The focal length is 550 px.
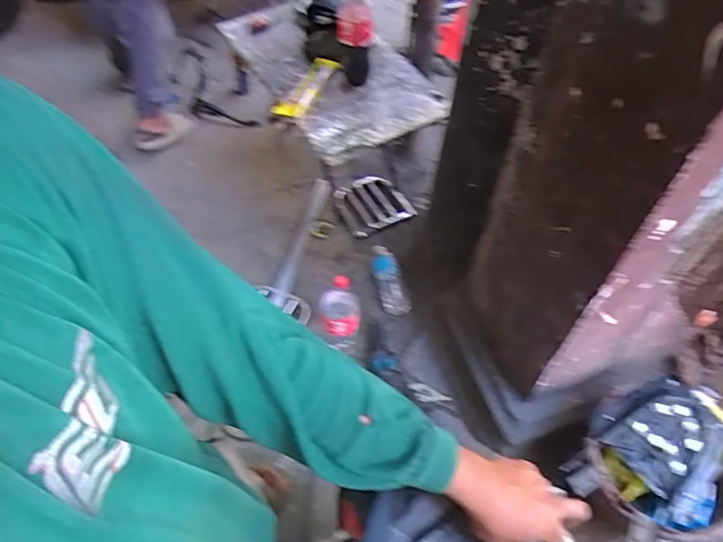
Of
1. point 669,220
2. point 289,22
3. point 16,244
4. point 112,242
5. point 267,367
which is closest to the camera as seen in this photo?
point 16,244

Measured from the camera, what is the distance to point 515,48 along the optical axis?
3.784ft

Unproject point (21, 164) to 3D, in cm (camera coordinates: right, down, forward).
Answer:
(-15.4, -4.9, 26.0)

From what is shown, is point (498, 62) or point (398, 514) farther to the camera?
point (498, 62)

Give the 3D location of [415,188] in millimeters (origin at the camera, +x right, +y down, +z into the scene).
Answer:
(212, -320, 2134)

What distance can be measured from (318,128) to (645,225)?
1.03m

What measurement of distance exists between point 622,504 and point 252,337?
1.08 metres

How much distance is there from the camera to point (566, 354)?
4.072 feet

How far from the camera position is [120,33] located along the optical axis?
2.19 meters

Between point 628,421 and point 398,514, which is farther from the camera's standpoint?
point 628,421

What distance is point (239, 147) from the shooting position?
2290 mm

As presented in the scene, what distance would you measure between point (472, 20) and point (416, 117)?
0.48 m

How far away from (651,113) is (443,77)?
191.2cm

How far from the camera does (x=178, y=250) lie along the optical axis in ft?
1.23

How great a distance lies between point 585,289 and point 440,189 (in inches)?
25.73

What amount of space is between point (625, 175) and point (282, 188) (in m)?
1.37

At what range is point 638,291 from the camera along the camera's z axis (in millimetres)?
1060

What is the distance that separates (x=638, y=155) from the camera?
0.87 m

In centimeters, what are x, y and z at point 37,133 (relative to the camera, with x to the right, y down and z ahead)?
(-15.6, -6.6, 27.6)

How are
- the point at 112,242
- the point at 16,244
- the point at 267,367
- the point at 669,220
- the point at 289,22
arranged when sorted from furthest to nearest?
the point at 289,22 → the point at 669,220 → the point at 267,367 → the point at 112,242 → the point at 16,244

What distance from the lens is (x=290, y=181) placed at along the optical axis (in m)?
2.06

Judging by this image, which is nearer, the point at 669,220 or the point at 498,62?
the point at 669,220

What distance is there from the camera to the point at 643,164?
34.03 inches
